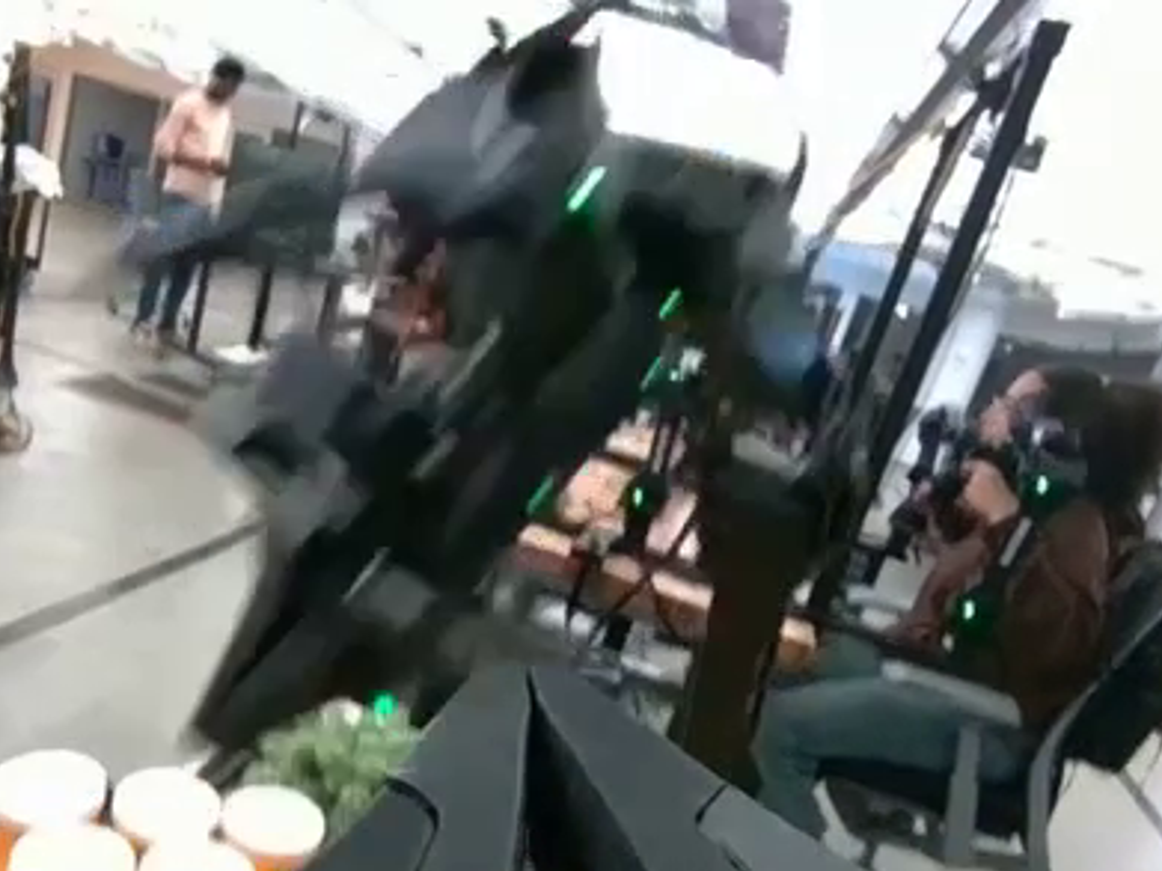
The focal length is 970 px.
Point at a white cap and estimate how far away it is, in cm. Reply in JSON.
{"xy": [72, 860], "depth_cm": 36.5}
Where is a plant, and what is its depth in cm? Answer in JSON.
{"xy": [337, 753], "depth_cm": 64.2}
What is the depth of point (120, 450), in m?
4.322
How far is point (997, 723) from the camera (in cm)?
168.6
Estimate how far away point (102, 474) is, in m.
3.995
